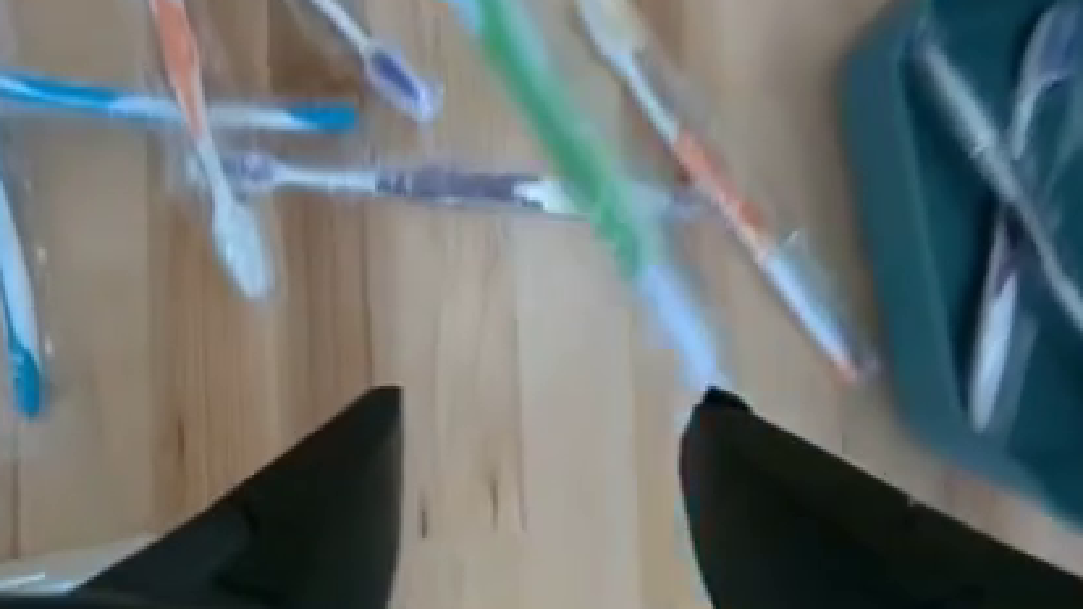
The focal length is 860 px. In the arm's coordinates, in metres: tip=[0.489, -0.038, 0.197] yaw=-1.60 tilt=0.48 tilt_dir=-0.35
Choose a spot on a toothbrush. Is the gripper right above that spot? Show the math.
Toothbrush: pixel (617, 30)
Where the gripper would land: (402, 385)
Error right in the image ≈ 0.080 m
Error up in the image ≈ 0.134 m
Image right, in the arm's axes = (cos(yaw), sin(yaw)) = (cos(-1.60), sin(-1.60)) = (-0.029, -1.000)
Image up, in the arm's axes = (-sin(yaw), cos(yaw)) = (1.000, -0.029)
Move = error right · image right + error up · image up = 0.080 · (-0.029, -1.000) + 0.134 · (1.000, -0.029) = (0.132, -0.084) m
New position = tip + move = (0.489, -0.038) + (0.132, -0.084) = (0.621, -0.122) m
Distance to move = √(0.132² + (-0.084)²) = 0.156 m
Lined up (within 0.02 m)? 0.156 ≥ 0.02, so no
